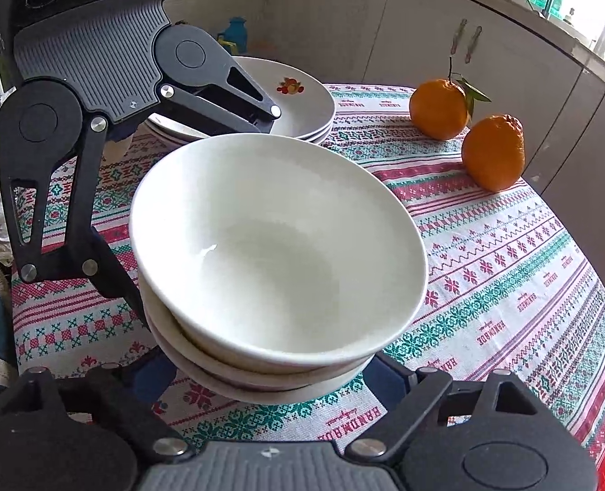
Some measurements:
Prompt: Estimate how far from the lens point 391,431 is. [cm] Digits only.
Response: 6.2

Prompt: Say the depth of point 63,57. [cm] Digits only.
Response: 10.4

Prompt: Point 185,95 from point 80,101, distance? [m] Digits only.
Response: 0.054

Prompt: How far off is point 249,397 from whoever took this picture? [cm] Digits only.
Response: 10.3

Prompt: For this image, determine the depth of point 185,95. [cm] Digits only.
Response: 15.1

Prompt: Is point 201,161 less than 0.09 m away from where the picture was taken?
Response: No

